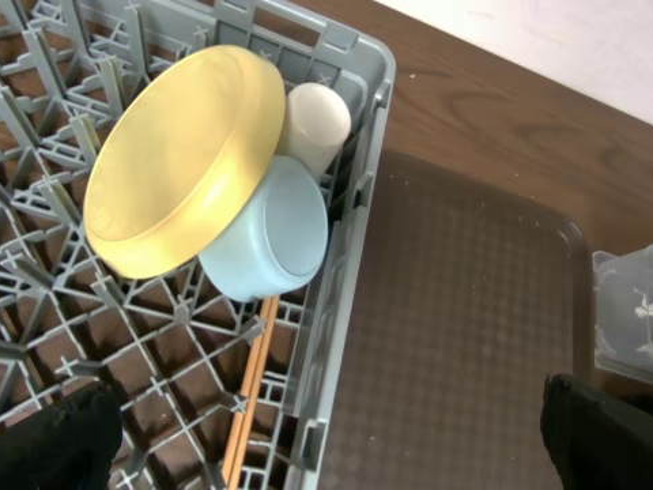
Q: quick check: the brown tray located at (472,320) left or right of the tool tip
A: Right.
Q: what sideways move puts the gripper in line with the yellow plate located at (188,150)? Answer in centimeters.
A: Left: 8.5 centimeters.
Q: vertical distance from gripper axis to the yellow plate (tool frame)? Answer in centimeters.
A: Up: 0.5 centimeters.
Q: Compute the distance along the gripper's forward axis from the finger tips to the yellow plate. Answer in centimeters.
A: 20.1 centimeters.
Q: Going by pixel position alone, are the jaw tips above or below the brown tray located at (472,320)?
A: Below.
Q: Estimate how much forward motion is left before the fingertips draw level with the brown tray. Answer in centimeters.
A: 30.5 centimeters.
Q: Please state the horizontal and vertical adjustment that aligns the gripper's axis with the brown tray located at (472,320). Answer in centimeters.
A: Right: 15.2 centimeters, then down: 19.8 centimeters.
